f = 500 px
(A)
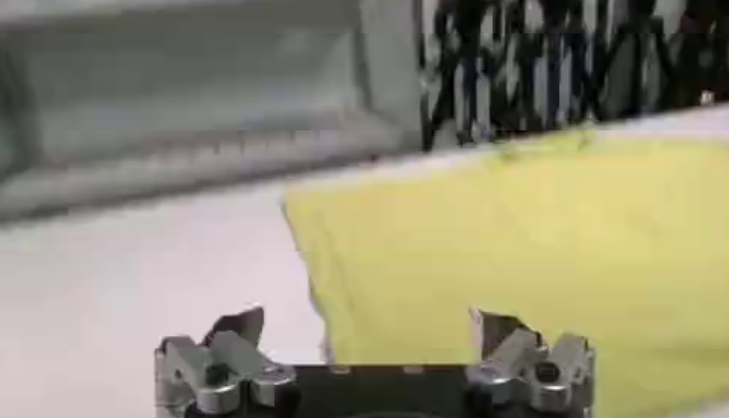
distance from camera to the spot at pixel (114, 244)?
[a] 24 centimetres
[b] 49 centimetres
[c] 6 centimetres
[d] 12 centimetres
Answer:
[b] 49 centimetres
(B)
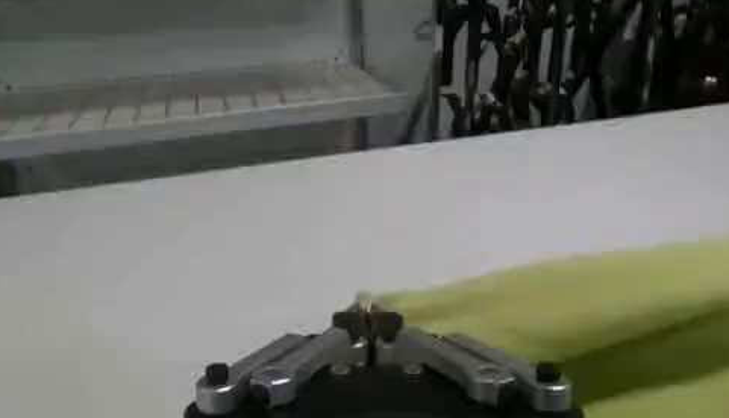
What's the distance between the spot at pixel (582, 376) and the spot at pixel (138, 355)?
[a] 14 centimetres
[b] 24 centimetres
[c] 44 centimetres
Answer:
[b] 24 centimetres
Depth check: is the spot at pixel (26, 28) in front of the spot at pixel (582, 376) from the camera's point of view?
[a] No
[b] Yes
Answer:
[a] No
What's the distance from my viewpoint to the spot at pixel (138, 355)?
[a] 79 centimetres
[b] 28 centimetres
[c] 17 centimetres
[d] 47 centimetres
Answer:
[b] 28 centimetres
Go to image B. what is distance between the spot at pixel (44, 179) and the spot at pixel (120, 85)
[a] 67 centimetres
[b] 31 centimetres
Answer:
[b] 31 centimetres
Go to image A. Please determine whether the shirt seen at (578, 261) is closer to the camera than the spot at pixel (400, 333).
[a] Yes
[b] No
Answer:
[b] No
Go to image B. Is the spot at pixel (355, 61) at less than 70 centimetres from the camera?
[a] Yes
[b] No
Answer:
[b] No
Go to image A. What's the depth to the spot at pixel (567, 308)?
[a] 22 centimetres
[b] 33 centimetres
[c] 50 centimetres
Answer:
[b] 33 centimetres
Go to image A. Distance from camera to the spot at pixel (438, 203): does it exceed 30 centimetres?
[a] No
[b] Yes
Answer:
[b] Yes
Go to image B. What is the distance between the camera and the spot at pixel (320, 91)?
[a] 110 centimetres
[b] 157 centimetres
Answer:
[a] 110 centimetres
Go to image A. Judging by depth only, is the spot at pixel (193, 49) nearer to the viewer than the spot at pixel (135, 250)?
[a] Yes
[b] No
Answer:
[b] No
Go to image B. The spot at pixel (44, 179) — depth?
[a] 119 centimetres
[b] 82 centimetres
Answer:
[a] 119 centimetres
